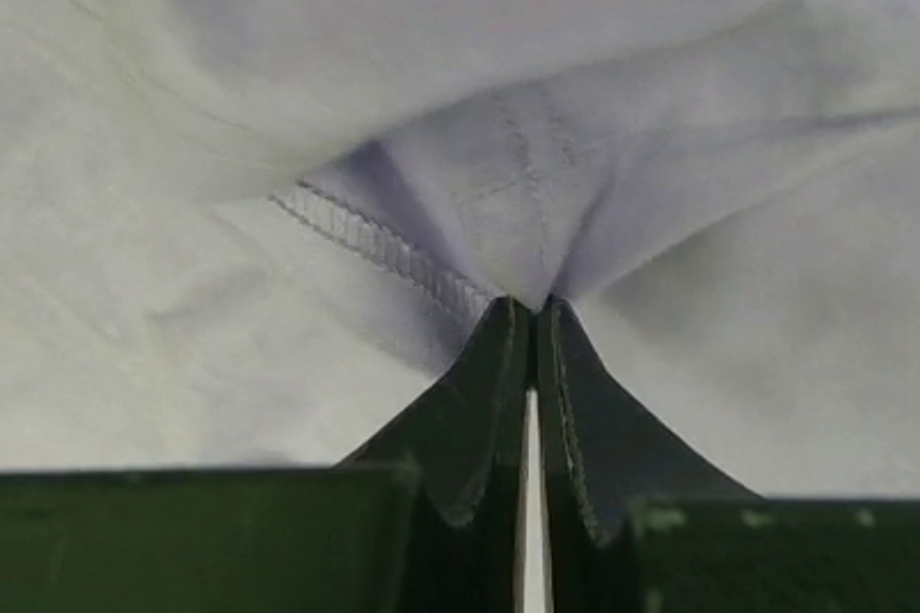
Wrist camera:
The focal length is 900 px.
Find the left/right offset of the cloth @ column 273, row 8 relative to the tips of the gripper. -> Left: 4.6 centimeters.
By how much should the gripper move forward to bring its tips level with the cloth @ column 273, row 8? -> ~4.6 centimeters.
